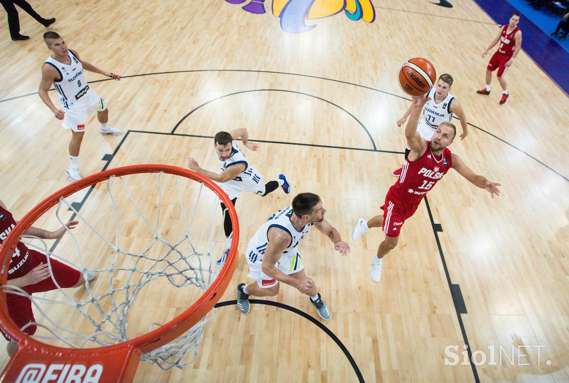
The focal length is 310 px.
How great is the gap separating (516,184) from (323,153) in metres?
2.99

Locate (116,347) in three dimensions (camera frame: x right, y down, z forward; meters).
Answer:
(-0.86, 0.80, 1.61)

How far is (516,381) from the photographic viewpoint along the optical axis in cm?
292

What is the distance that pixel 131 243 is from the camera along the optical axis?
365 centimetres

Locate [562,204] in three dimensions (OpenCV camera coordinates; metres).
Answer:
(4.05, 0.19, 4.59)

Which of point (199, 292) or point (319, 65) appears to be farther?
point (319, 65)

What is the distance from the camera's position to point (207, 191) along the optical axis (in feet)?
14.0

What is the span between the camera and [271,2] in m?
9.96

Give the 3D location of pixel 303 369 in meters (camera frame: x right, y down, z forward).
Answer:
(0.17, 1.61, 2.84)

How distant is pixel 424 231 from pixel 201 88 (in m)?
4.77

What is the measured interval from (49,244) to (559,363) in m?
5.42

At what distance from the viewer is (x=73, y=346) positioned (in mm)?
2268

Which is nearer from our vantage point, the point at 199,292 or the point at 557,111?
the point at 199,292

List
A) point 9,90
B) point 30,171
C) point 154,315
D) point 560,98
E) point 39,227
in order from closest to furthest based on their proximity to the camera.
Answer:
point 154,315 < point 39,227 < point 30,171 < point 9,90 < point 560,98

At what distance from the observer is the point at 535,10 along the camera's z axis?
1155cm

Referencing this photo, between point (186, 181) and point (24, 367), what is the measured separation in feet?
10.2

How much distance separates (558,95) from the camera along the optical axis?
279 inches

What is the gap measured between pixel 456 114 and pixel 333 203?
1.95 meters

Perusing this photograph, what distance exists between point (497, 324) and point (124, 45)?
866cm

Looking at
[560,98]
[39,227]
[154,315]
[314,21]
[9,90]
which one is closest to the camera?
[154,315]

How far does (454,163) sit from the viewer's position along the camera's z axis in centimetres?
304

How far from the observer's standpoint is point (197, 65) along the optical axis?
687 cm

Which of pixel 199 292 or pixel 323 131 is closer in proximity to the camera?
pixel 199 292
